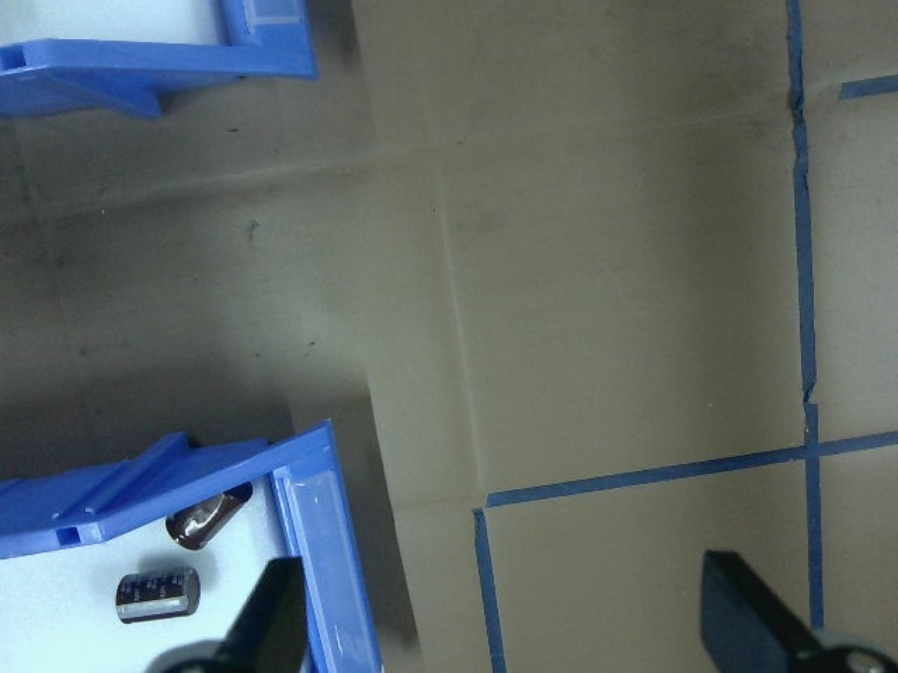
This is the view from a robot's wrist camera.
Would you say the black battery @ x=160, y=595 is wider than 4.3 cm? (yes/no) no
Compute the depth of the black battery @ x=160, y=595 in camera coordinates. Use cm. 41.4 cm
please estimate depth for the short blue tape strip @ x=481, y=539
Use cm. 46.1 cm
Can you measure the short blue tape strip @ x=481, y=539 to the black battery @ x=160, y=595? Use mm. 214 mm
